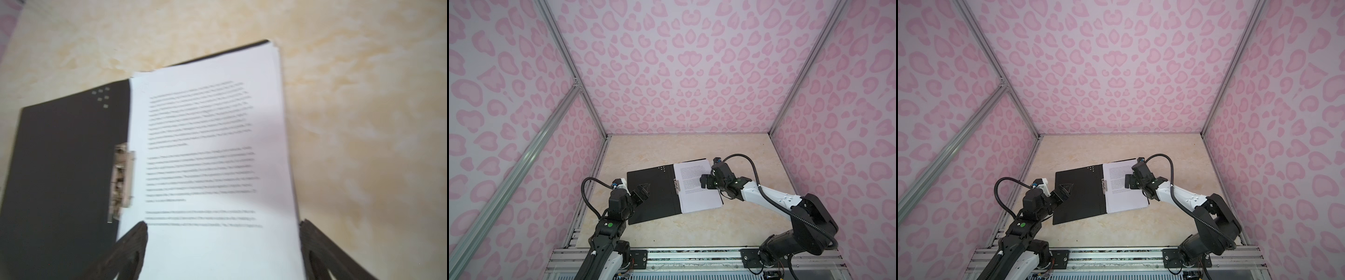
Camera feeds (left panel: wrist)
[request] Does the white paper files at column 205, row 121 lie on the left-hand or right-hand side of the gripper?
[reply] left
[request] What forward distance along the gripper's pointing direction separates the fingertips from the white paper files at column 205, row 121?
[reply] 135 millimeters
